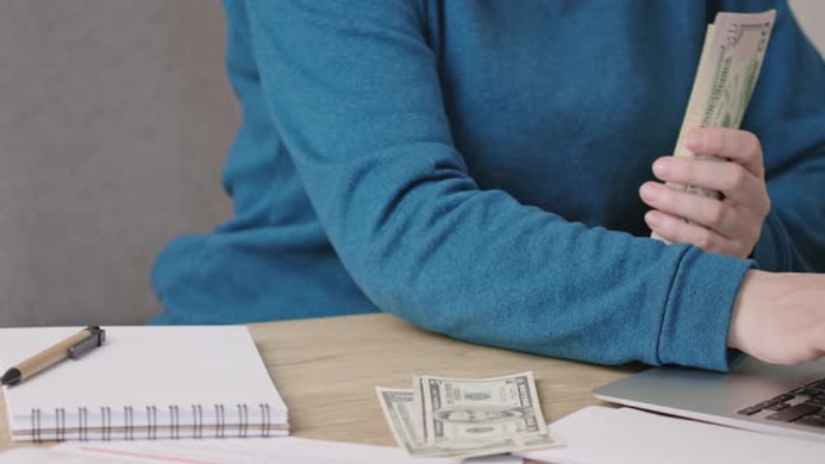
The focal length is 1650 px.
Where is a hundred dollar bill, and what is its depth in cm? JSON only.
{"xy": [725, 78], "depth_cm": 106.0}
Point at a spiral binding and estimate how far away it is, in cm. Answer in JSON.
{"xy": [150, 422], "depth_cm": 81.2}
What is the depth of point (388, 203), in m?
0.99
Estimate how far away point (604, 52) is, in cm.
115.3
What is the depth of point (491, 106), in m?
1.11
